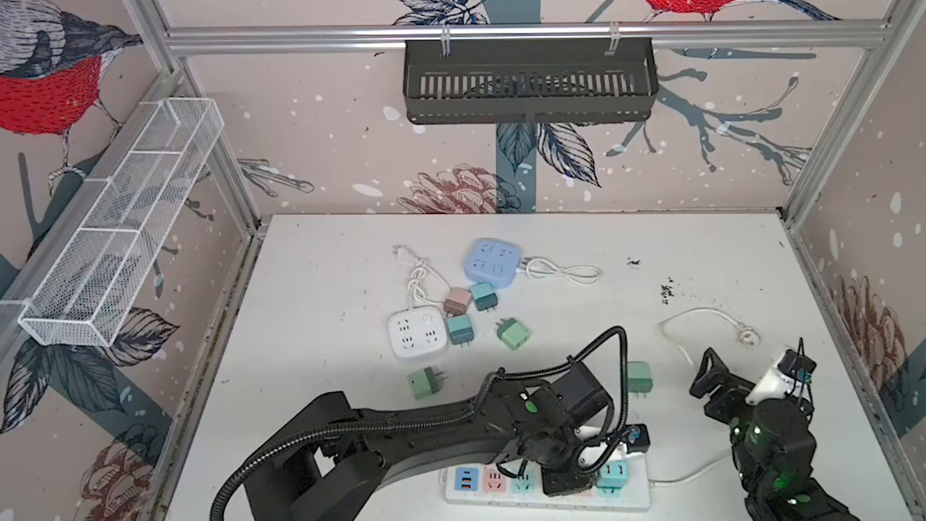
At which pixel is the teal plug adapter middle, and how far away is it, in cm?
(461, 330), 102.4 cm
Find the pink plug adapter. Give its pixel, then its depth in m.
(459, 297), 1.080 m
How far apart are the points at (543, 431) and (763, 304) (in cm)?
66.8
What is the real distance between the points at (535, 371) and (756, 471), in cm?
28.9
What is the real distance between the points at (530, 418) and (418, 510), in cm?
33.4
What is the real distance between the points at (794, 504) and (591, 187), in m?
0.744
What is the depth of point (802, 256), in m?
1.221
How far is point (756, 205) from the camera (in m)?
1.265
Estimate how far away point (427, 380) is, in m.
0.953
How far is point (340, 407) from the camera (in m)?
0.489
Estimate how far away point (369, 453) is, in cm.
46.4
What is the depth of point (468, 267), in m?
1.125
